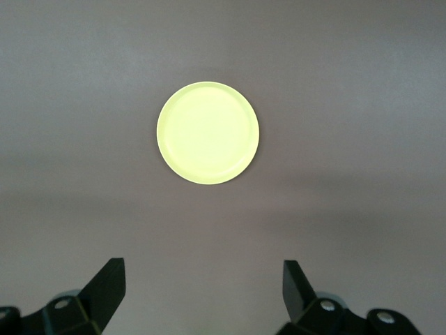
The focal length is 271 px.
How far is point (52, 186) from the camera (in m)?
0.54
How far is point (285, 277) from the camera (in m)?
0.14
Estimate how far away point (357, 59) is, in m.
0.47
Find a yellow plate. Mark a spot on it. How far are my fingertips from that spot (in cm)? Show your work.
Where the fingertips would meet: at (207, 266), depth ≈ 16.4 cm
Yellow plate: at (207, 132), depth ≈ 50.3 cm
Forward = object depth - fingertip depth = 50.3 - 16.4 = 33.9 cm
Right of the fingertips ≈ -2.2 cm
Down from the fingertips ≈ -12.6 cm
Distance = sqrt(forward^2 + right^2 + down^2) = sqrt(33.9^2 + (-2.2)^2 + (-12.6)^2) = 36.2 cm
